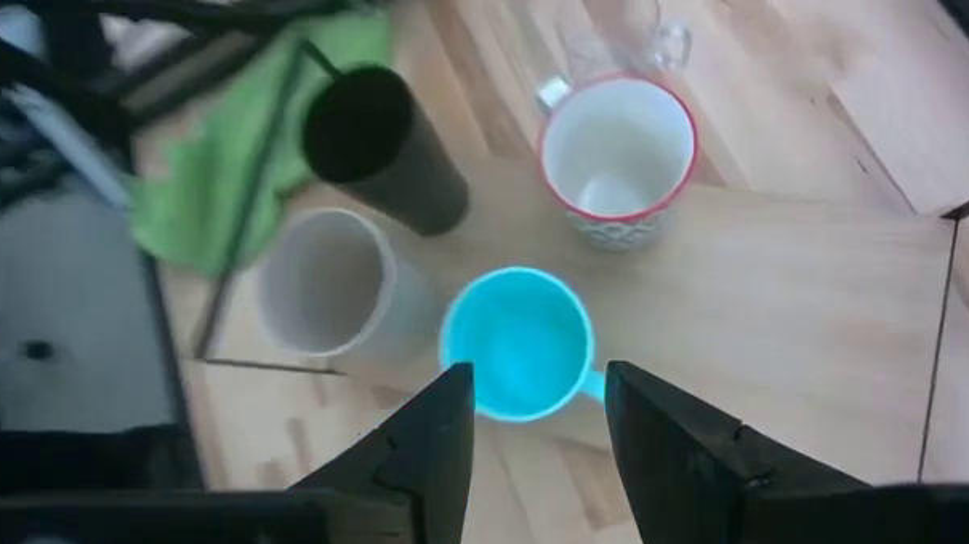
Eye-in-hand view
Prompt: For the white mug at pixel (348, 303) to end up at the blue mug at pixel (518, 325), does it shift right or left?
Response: Right

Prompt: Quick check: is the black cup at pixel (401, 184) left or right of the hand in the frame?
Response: Left

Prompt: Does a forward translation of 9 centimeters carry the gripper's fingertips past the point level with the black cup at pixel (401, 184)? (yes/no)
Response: No

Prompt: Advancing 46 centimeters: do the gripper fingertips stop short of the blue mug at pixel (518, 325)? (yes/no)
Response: No

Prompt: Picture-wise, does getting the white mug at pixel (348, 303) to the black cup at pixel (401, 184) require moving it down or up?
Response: Up

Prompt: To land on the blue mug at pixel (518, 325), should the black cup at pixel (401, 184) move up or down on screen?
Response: Down

